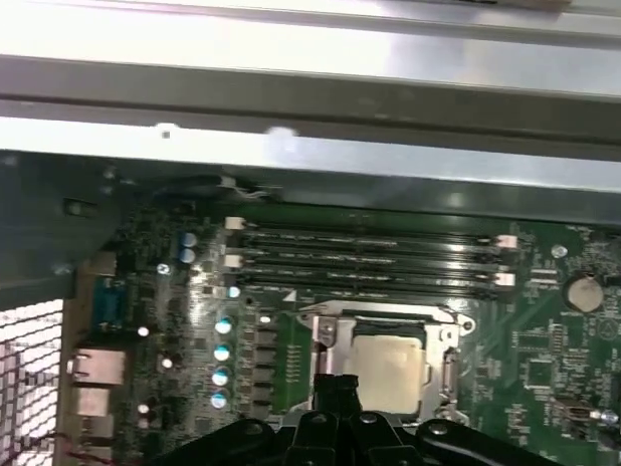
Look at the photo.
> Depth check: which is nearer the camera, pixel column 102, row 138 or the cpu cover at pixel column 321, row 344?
pixel column 102, row 138
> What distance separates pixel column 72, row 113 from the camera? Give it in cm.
approximately 7.9 cm
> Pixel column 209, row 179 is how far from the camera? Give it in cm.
approximately 17.6 cm
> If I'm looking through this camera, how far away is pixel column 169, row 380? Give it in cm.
approximately 22.4 cm
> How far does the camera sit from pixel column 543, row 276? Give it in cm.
approximately 23.2 cm
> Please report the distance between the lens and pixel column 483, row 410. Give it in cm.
approximately 22.9 cm
